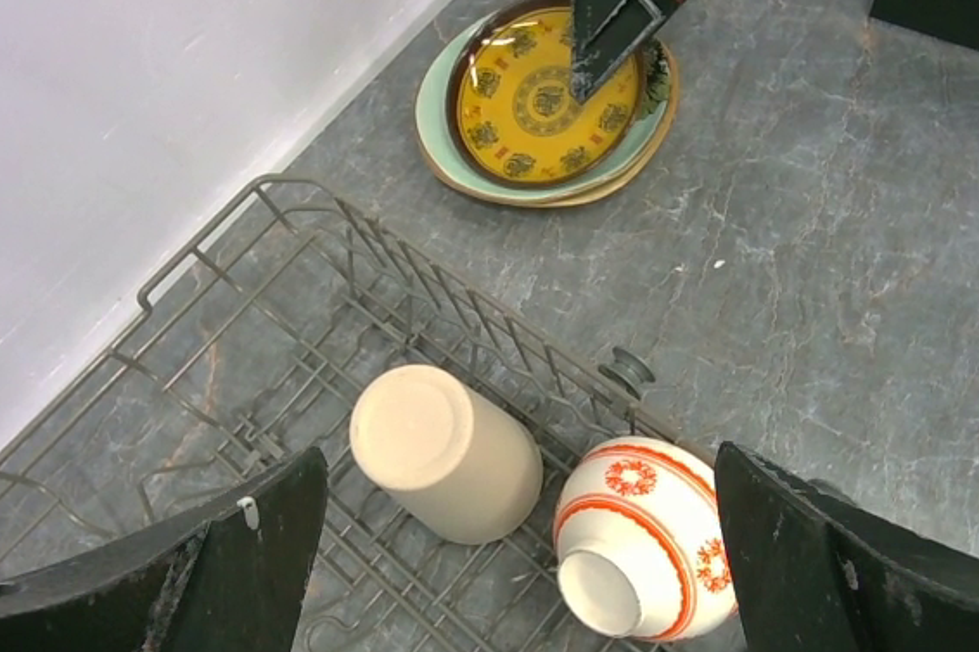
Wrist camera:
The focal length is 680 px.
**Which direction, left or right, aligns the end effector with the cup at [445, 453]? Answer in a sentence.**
In the photo, the cup at [445, 453] is found to the left of the gripper.

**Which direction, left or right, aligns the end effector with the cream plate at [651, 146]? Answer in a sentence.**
In the photo, the cream plate at [651, 146] is found to the right of the gripper.

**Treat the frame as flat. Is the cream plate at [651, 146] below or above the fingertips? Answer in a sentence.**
The cream plate at [651, 146] appears above the fingertips in the frame.

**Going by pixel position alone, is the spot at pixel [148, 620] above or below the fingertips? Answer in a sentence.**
The spot at pixel [148, 620] appears below the fingertips in the picture.

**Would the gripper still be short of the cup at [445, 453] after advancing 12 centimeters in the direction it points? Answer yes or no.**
no

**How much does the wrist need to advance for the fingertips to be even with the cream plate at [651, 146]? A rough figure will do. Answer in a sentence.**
Projected onto the approach axis, the distance from the fingertips to the cream plate at [651, 146] comes to 0.35 meters.

